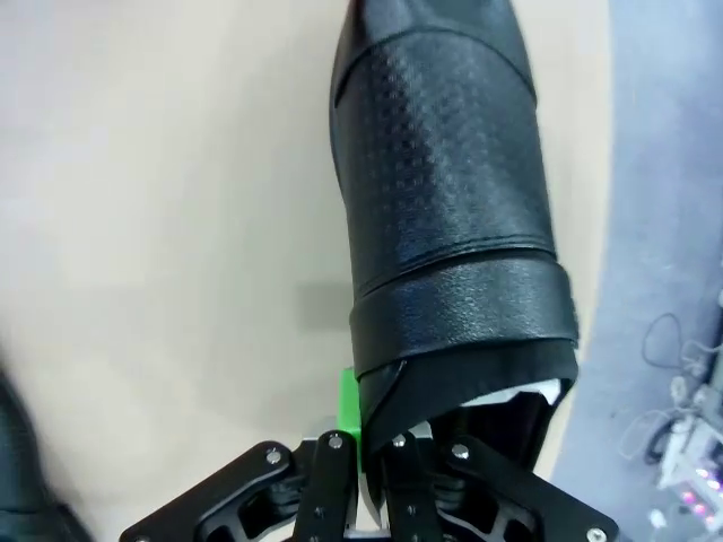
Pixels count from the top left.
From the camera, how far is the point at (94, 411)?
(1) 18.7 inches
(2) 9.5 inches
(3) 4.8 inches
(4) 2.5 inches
2
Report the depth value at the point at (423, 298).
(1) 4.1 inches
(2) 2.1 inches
1
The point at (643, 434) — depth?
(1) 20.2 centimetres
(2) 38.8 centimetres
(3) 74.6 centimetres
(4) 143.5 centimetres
4
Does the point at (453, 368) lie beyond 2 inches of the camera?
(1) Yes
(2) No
1
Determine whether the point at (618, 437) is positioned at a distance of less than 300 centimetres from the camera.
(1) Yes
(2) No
1
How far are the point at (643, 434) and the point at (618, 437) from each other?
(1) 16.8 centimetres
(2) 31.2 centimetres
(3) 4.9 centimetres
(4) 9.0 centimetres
1
